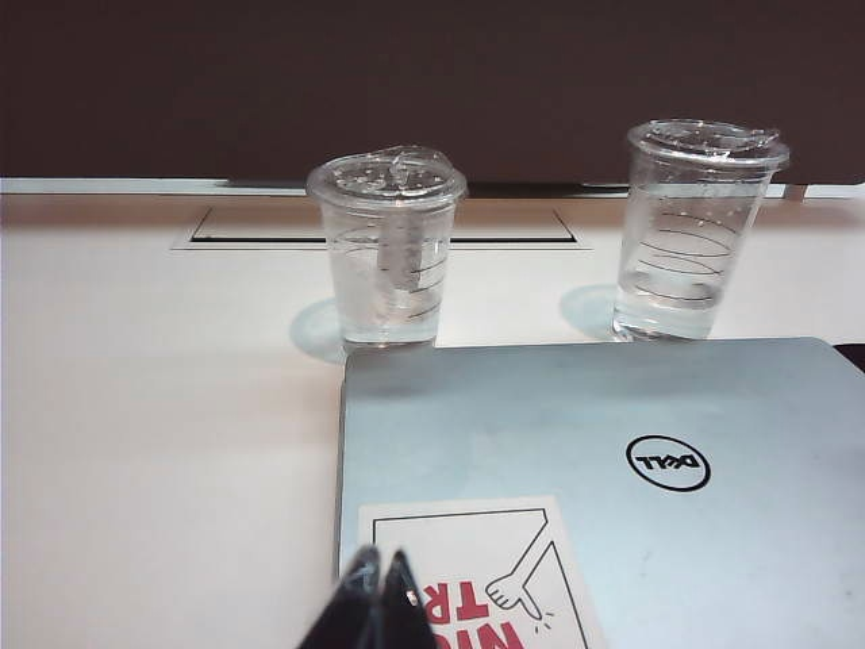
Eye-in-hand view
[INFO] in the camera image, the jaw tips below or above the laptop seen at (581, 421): below
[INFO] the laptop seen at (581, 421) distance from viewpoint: 34.0 cm
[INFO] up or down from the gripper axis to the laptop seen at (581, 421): down
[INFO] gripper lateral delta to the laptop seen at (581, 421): right: 8.4 cm
